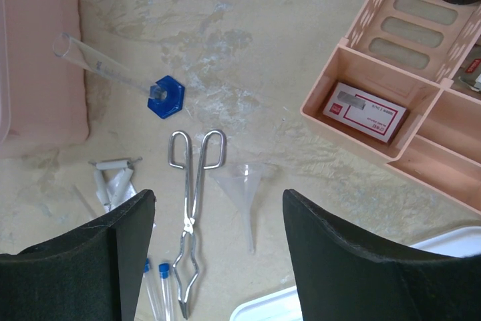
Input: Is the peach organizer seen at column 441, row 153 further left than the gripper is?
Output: No.
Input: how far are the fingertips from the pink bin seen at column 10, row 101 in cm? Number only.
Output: 27.9
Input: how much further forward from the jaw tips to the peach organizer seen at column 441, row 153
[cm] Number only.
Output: 7.6
